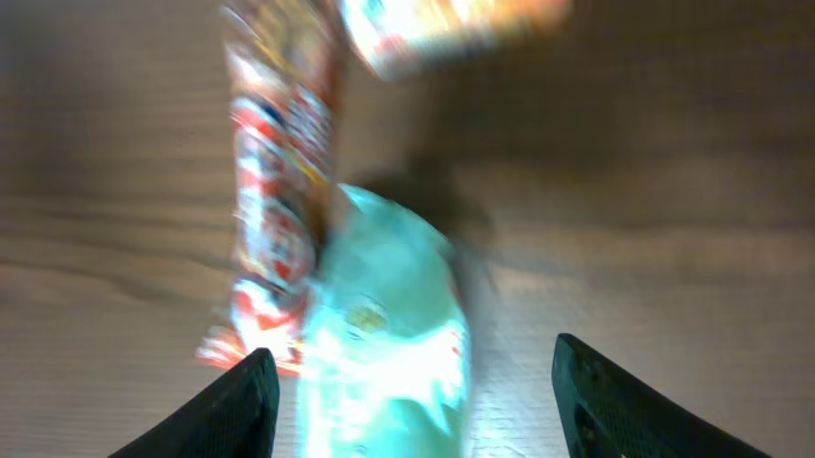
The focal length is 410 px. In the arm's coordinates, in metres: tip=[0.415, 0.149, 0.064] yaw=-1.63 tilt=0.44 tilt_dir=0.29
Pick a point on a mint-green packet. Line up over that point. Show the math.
Mint-green packet: at (382, 325)
Spot straight below the gripper: (423, 332)
Offset right in the picture ≈ -0.013 m
Offset up in the picture ≈ 0.002 m
Picture right, in the arm's axes = (cos(yaw), sin(yaw)) = (cos(-1.63), sin(-1.63)) = (-0.059, -0.998)
Picture up, in the arm's axes = (-sin(yaw), cos(yaw)) = (0.998, -0.059)
Move = offset right · picture right + offset up · picture up = -0.013 · (-0.059, -0.998) + 0.002 · (0.998, -0.059) = (0.003, 0.013) m
Target = tip + move = (0.415, 0.149) + (0.003, 0.013) = (0.418, 0.162) m
Length of the move = √(0.003² + 0.013²) = 0.013 m
Lined up before the move (within 0.02 m)? 0.013 < 0.02, so yes
